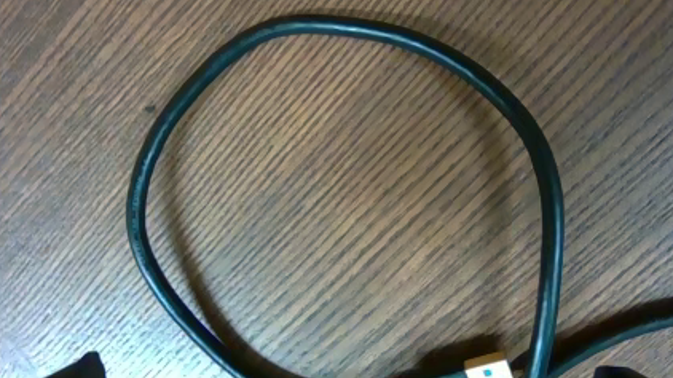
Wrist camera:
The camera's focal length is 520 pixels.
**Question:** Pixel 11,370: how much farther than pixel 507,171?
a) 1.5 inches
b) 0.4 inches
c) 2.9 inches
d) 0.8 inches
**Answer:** a) 1.5 inches

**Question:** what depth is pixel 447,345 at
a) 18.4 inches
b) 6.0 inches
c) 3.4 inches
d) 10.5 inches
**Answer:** b) 6.0 inches

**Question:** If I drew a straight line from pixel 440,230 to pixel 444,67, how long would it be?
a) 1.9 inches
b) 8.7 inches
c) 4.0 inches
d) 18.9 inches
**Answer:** a) 1.9 inches

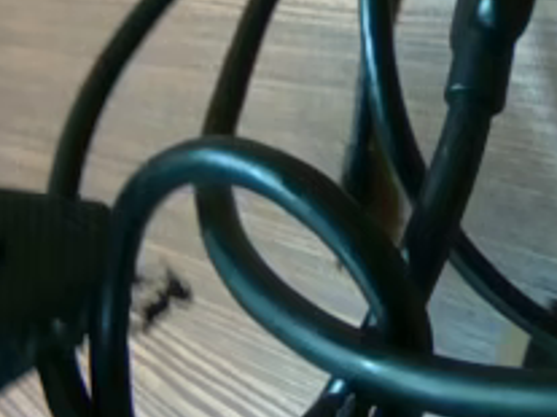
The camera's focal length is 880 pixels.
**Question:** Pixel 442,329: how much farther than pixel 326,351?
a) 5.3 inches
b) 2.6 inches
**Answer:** a) 5.3 inches

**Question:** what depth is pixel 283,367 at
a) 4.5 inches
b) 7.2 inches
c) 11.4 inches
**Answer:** c) 11.4 inches

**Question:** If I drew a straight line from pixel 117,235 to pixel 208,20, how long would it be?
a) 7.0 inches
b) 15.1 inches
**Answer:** a) 7.0 inches

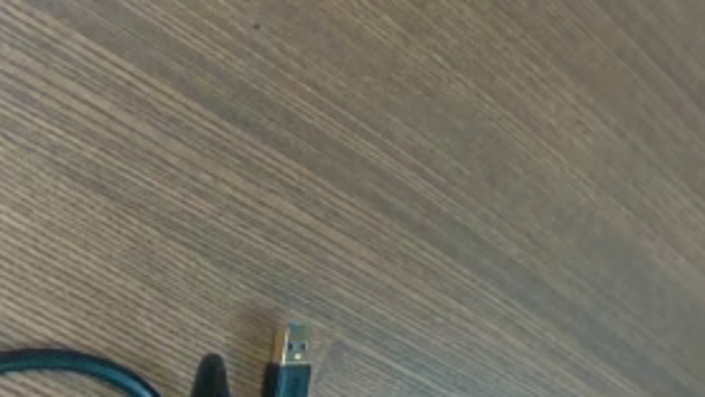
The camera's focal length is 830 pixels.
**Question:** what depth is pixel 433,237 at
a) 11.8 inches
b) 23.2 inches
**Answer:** a) 11.8 inches

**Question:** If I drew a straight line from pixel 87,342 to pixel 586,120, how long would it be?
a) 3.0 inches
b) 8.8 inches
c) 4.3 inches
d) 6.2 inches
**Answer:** b) 8.8 inches

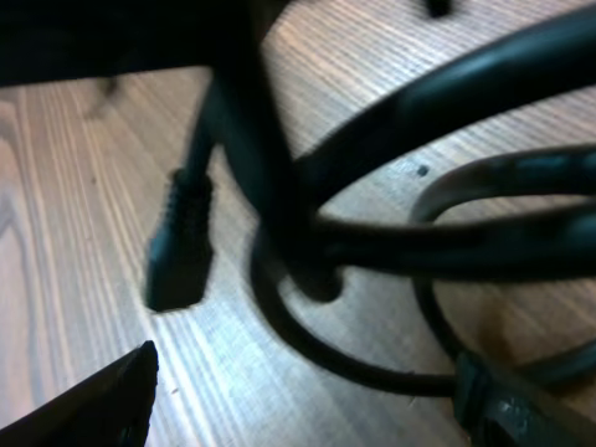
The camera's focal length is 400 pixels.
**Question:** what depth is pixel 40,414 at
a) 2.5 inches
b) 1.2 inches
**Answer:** a) 2.5 inches

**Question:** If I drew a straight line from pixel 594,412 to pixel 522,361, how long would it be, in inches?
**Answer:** 0.8 inches.

